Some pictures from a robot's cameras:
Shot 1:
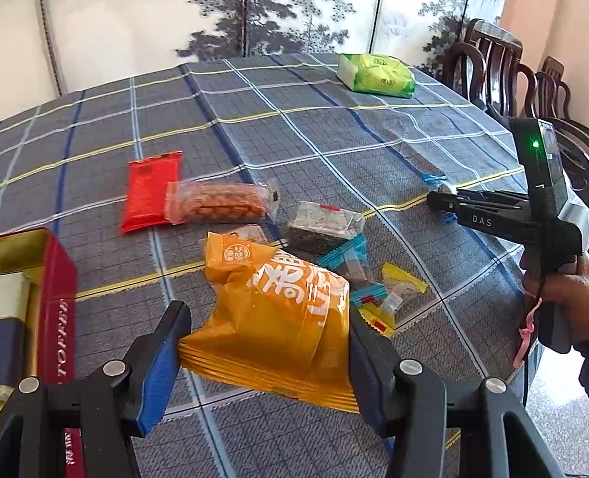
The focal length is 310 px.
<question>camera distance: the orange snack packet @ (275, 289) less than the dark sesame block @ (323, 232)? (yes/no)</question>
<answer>Yes</answer>
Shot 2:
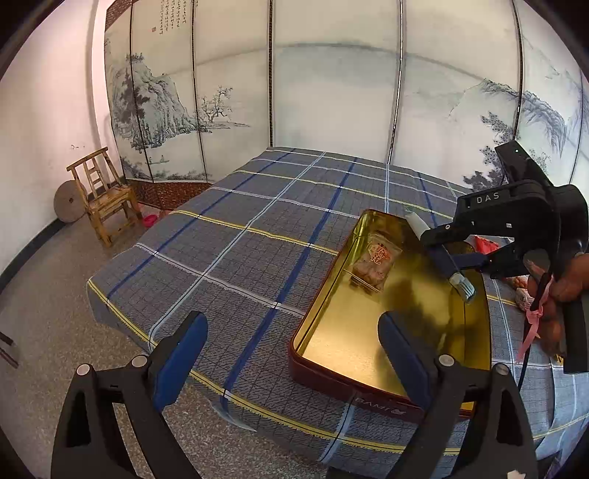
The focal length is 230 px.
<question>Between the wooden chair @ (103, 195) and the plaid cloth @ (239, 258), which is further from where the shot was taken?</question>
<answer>The wooden chair</answer>
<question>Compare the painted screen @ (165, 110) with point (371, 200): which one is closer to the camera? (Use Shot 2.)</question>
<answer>Point (371, 200)</answer>
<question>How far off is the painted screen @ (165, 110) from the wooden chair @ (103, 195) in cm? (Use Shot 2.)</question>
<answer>93.0cm</answer>
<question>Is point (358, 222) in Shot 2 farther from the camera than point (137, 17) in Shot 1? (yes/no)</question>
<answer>No</answer>
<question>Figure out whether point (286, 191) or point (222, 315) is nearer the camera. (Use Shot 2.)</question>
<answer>Point (222, 315)</answer>
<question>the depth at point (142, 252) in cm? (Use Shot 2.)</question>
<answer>30.1cm</answer>
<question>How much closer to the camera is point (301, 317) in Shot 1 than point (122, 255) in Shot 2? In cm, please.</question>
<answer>19.7cm</answer>
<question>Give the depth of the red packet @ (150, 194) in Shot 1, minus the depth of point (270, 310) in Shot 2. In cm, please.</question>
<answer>3.7cm</answer>
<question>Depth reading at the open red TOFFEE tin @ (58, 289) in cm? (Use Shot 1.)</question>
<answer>17.3cm</answer>
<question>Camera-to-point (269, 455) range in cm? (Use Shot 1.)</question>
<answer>15.8cm</answer>
